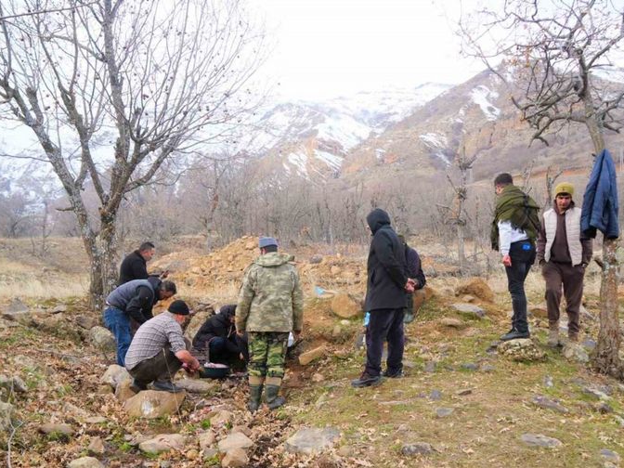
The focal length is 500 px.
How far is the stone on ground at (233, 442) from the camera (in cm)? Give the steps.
Endpoints: (217, 445), (252, 440)
True span ~ 30.5 cm
Span in pixels = sqrt((252 - 217)**2 + (445 - 440)**2) = 35 px
Depth = focal length * true span / span in pixels = 500 * 30.5 / 35 = 435.7 cm
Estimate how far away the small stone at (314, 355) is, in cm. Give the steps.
Endpoints: (298, 361), (327, 348)
True span ~ 44.2 cm
Span in pixels = sqrt((327 - 298)**2 + (361 - 348)**2) = 32 px
Depth = focal length * true span / span in pixels = 500 * 44.2 / 32 = 690.6 cm
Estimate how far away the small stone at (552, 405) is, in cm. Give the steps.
Endpoints: (531, 400), (568, 410)
True span ~ 37.0 cm
Span in pixels = sqrt((568 - 531)**2 + (410 - 400)**2) = 38 px
Depth = focal length * true span / span in pixels = 500 * 37.0 / 38 = 486.8 cm
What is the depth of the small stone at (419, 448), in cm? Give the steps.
Endpoints: (400, 450), (433, 447)
True span ~ 26.6 cm
Span in pixels = sqrt((433 - 400)**2 + (450 - 447)**2) = 33 px
Depth = focal length * true span / span in pixels = 500 * 26.6 / 33 = 403.0 cm
